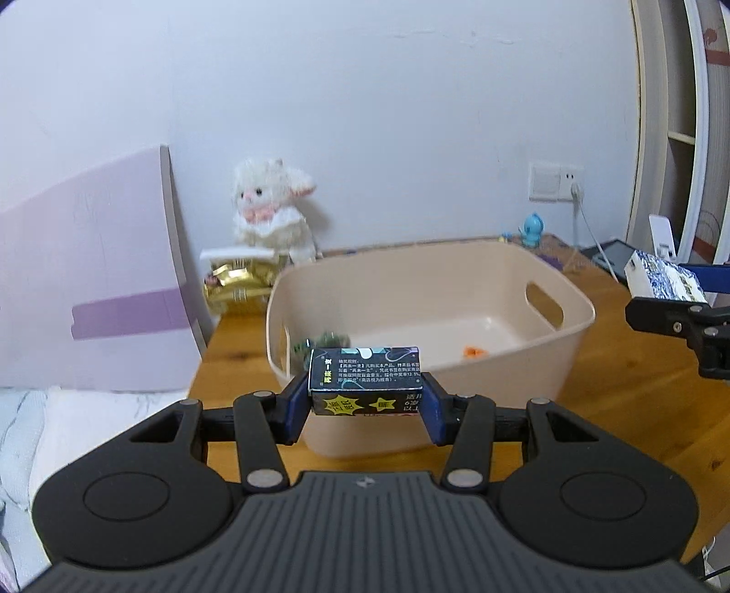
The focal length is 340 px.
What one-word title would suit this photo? Gripping
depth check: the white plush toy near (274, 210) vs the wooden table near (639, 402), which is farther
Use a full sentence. From the camera's viewpoint, the farther of the white plush toy near (274, 210) and the wooden table near (639, 402) is the white plush toy.
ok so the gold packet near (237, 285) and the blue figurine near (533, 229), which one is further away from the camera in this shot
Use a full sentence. Between the gold packet near (237, 285) and the blue figurine near (533, 229), the greater distance from the camera belongs to the blue figurine.
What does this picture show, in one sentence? A black robotic gripper holds a small dark box with printed text in front of a pale plastic basket on a wooden table, with a white plush toy behind it.
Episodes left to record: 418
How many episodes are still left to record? 418 episodes
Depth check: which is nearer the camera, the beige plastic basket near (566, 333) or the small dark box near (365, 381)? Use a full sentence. The nearer to the camera, of the beige plastic basket near (566, 333) and the small dark box near (365, 381), is the small dark box.
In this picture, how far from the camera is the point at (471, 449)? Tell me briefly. The depth of the point at (471, 449) is 7.1 cm.
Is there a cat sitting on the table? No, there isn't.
